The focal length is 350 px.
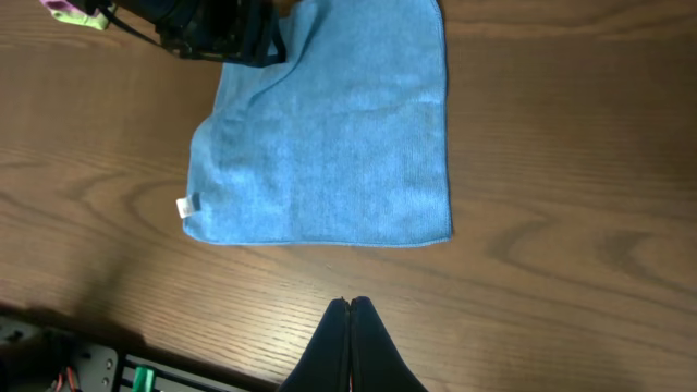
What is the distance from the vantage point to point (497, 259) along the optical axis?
0.33 m

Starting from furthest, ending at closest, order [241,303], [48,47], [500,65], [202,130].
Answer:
1. [48,47]
2. [202,130]
3. [241,303]
4. [500,65]

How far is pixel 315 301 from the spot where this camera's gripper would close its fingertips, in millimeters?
285

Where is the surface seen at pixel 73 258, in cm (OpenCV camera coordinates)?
(-35.7, 8.5, 45.9)

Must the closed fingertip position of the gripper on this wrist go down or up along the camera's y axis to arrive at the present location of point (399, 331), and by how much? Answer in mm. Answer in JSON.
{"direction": "down", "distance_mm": 99}

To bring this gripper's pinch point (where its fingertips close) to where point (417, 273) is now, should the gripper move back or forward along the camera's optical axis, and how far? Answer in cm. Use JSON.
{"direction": "forward", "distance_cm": 25.1}

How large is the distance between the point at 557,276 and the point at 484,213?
3.24 inches

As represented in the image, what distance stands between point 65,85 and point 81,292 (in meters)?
0.30

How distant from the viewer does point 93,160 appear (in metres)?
0.48

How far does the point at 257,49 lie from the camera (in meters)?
0.34

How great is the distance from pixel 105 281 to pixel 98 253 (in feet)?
0.12

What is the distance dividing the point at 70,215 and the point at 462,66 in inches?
20.80

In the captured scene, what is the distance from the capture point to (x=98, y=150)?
47.6 centimetres

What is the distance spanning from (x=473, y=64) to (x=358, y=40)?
0.419ft

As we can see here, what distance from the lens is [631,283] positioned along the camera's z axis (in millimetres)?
300

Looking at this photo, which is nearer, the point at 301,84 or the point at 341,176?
the point at 341,176

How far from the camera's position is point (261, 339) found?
377mm

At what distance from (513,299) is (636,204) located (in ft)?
0.45

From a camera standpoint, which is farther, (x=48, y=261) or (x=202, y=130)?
(x=48, y=261)

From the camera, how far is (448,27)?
0.38m

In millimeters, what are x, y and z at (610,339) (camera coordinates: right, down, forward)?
(226, 124, 298)

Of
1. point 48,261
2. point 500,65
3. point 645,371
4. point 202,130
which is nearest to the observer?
point 645,371

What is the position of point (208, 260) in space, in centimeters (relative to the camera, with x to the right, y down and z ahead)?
(-15.8, 7.7, 40.7)

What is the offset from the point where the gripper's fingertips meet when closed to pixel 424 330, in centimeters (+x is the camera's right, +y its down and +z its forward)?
(7.6, 9.5, 24.2)

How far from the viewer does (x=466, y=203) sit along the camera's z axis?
0.34 meters

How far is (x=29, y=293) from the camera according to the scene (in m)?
0.47

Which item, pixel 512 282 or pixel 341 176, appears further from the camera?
pixel 341 176
